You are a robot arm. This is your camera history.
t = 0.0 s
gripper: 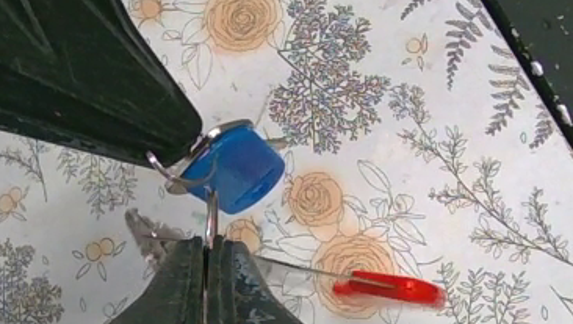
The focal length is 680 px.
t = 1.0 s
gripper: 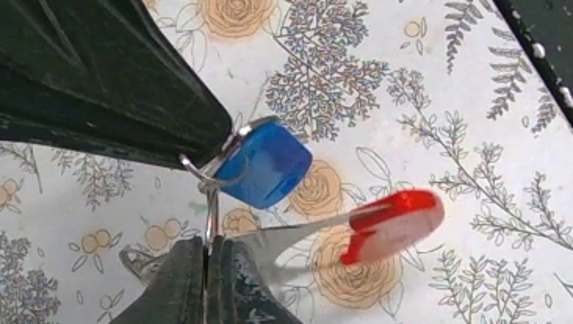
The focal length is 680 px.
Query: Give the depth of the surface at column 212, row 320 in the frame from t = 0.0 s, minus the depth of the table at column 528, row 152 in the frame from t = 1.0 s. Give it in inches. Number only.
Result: -8.4
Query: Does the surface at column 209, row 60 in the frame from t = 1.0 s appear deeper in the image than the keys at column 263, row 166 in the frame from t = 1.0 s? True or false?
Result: True
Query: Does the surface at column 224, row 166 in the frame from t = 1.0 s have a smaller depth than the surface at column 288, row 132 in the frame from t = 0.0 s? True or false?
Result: True
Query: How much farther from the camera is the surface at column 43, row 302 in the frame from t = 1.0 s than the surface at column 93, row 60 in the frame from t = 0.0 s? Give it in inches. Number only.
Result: 7.8
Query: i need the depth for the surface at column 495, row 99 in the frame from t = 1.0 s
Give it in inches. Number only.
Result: 12.5
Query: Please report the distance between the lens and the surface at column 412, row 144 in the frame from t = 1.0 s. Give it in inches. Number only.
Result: 12.7
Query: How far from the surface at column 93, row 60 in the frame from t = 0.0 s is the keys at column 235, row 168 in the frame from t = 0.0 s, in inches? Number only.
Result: 1.7
